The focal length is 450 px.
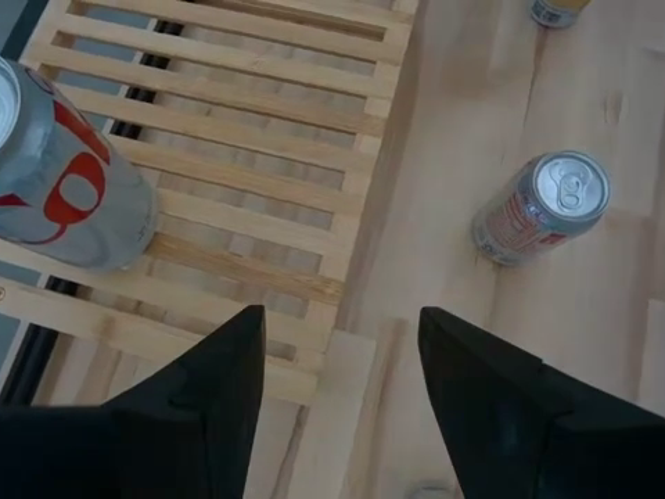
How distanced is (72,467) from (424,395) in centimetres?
39.8

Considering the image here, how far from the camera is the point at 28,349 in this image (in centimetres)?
39.4

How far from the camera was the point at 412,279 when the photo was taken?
1.411 ft

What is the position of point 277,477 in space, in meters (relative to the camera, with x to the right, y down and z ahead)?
(-0.048, 0.197, 0.383)

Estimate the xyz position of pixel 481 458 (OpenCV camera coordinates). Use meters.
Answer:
(0.026, 0.037, 0.079)

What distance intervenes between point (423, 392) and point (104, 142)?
32.8cm

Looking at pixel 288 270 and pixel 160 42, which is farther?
pixel 160 42

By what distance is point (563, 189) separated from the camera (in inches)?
12.77

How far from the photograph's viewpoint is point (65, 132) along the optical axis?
6.47 inches

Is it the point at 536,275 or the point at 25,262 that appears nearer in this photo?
the point at 25,262

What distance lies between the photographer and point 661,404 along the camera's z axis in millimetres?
405

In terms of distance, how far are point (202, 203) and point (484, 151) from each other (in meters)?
0.313

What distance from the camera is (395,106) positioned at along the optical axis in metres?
0.477

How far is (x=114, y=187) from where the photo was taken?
0.202m

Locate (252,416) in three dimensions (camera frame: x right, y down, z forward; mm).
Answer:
(-16, 34, 89)

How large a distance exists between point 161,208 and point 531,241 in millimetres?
277

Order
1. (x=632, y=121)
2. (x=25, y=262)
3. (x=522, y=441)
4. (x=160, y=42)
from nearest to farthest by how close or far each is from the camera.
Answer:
(x=522, y=441)
(x=25, y=262)
(x=160, y=42)
(x=632, y=121)

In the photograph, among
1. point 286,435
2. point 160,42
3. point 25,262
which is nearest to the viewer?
point 25,262

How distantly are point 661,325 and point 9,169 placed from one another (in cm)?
50.5

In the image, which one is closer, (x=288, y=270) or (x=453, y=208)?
(x=288, y=270)

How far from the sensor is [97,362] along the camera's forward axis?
1.328ft

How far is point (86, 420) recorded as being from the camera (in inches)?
1.34

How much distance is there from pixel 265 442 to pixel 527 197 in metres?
0.295
